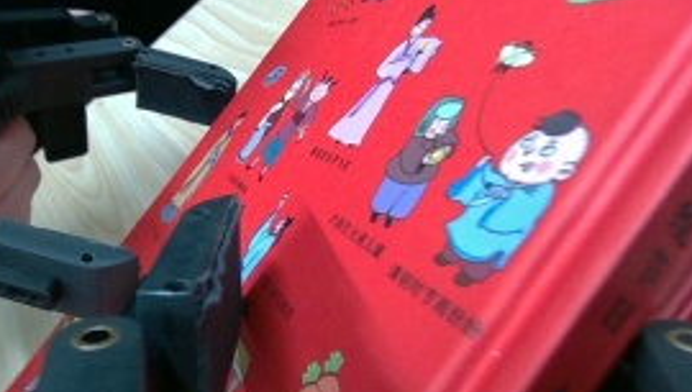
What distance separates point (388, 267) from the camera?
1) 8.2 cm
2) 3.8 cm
1
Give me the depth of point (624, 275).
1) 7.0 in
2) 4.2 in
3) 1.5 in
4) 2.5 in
4
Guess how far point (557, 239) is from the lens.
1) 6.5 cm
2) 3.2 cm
1
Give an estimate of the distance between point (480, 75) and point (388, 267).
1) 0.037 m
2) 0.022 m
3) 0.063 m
1
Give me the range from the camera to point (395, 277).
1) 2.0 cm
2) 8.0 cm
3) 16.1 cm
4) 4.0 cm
2
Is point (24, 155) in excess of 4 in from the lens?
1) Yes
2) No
1
